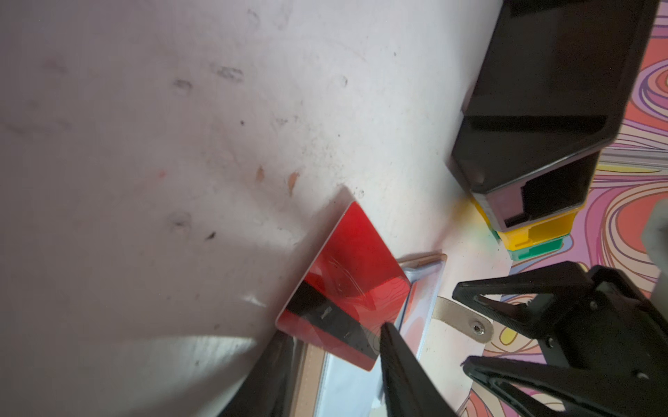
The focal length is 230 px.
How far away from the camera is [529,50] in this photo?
0.515 feet

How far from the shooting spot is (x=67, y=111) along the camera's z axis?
1.70 inches

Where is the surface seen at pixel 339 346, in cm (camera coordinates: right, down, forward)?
(0.2, 6.3, 11.0)

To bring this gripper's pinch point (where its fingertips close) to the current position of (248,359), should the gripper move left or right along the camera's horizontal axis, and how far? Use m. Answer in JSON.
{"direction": "left", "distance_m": 0.032}

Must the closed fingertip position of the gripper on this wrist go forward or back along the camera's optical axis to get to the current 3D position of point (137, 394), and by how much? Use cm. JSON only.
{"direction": "back", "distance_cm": 3.0}

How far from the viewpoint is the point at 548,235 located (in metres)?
0.296

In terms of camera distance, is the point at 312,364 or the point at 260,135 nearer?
the point at 260,135

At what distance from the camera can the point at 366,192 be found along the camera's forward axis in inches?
4.34

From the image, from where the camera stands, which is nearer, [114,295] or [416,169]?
[114,295]

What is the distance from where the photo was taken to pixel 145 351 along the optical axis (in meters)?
0.062

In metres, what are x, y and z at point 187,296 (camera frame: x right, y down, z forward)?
(-0.043, 0.024, 0.067)

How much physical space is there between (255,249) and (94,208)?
4.0cm

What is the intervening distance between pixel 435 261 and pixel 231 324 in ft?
0.515

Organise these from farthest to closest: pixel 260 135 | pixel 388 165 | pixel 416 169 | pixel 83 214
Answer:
pixel 416 169
pixel 388 165
pixel 260 135
pixel 83 214

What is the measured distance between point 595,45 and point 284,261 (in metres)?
0.204

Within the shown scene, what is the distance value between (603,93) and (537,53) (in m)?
0.051

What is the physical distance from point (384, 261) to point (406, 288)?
0.120 feet

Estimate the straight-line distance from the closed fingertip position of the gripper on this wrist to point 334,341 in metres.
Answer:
0.015

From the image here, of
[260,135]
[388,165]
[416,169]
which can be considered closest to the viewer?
[260,135]

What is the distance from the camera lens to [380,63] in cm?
9.5

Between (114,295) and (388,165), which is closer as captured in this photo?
(114,295)

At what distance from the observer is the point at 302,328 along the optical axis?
0.094 metres

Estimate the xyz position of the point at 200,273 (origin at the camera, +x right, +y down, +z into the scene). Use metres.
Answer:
(-0.039, 0.019, 0.068)

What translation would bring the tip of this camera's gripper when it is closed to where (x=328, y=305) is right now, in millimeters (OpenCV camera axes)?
(-2, -11, 6)

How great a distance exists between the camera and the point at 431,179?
6.21 inches

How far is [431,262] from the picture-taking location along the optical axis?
0.180 metres

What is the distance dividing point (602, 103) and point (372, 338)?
16.7 cm
